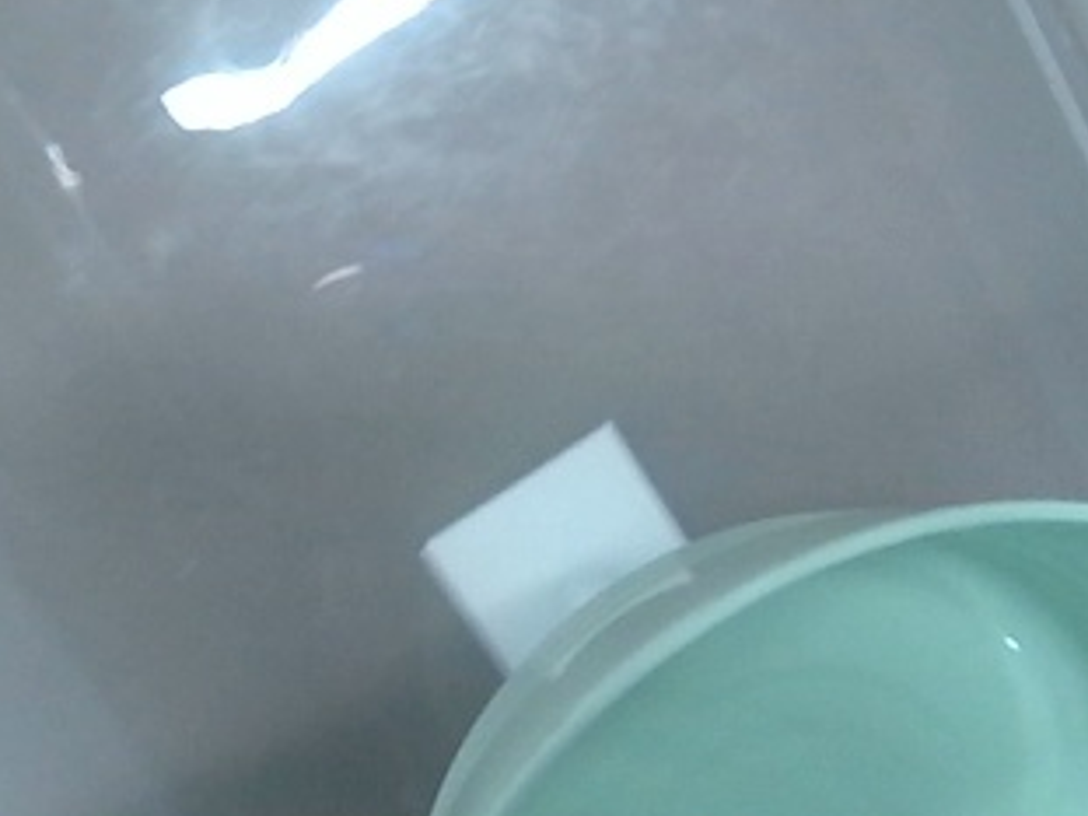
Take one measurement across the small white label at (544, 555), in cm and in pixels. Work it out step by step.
True span ≈ 3.6 cm
Opposite edges: (459, 611), (653, 485)
Span in the image = √((653 - 459)² + (611 - 485)²) = 231 px
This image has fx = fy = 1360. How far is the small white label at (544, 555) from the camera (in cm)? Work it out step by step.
Depth = focal length · true span / span in the image = 1360 · 3.6 / 231 = 21.2 cm
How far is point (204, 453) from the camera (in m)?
0.207
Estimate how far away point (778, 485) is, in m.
0.212
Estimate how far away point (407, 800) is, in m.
0.219
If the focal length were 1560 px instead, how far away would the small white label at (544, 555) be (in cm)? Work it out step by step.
Depth = focal length · true span / span in the image = 1560 · 3.6 / 231 = 24.3 cm
